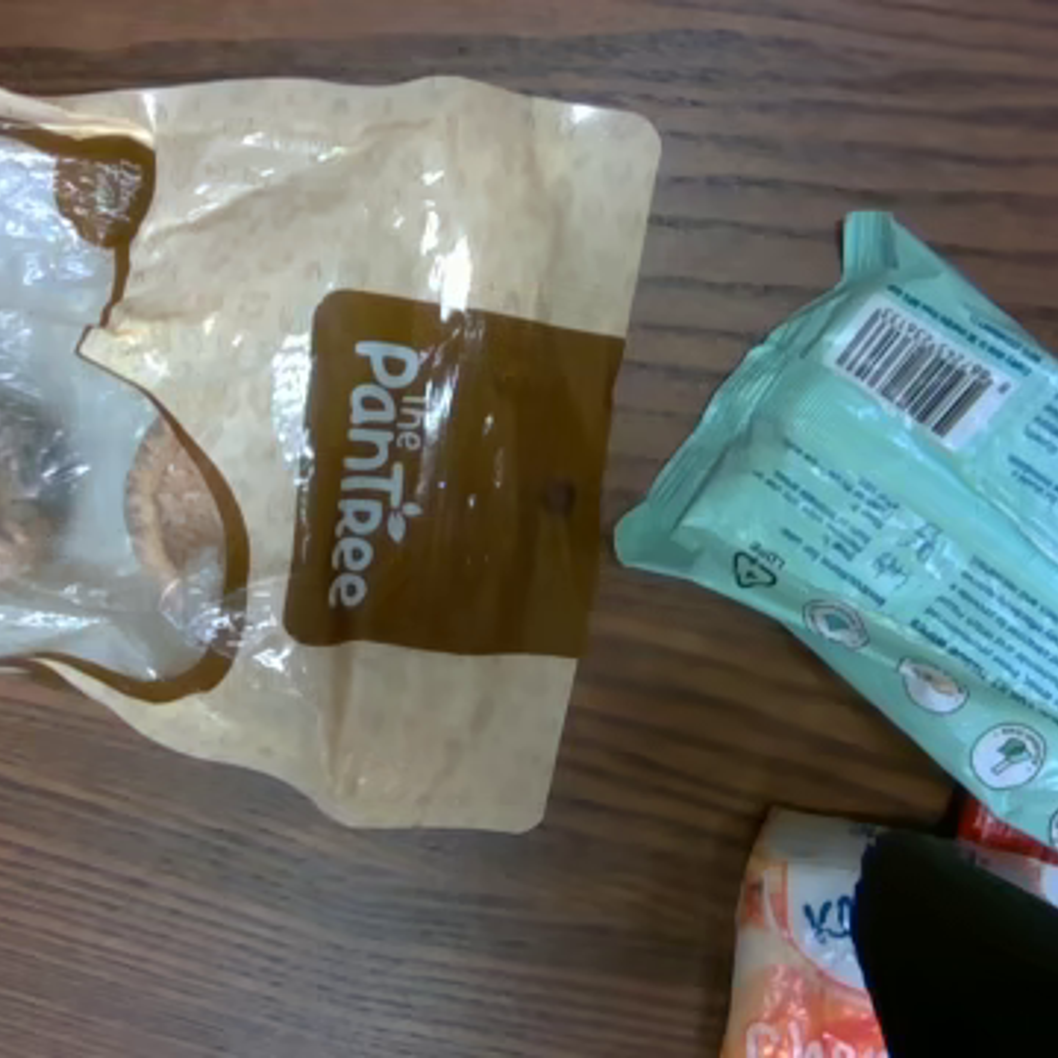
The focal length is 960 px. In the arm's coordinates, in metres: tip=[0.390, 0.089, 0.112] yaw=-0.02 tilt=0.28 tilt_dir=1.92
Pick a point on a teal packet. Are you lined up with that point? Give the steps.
Teal packet: pixel (1053, 586)
Where the gripper would land: (457, 611)
Error right in the image ≈ 0.106 m
Error up in the image ≈ 0.012 m
Image right, in the arm's axes = (cos(yaw), sin(yaw)) = (cos(-0.02), sin(-0.02)) = (1.000, -0.020)
Image up, in the arm's axes = (-sin(yaw), cos(yaw)) = (0.020, 1.000)
Move = error right × image right + error up × image up = 0.106 × (1.000, -0.020) + 0.012 × (0.020, 1.000) = (0.106, 0.010) m
Goal = tip + move = (0.390, 0.089) + (0.106, 0.010) = (0.496, 0.099) m
Length of the move = √(0.106² + 0.010²) = 0.106 m
Lined up (within 0.02 m)? 0.106 ≥ 0.02, so no
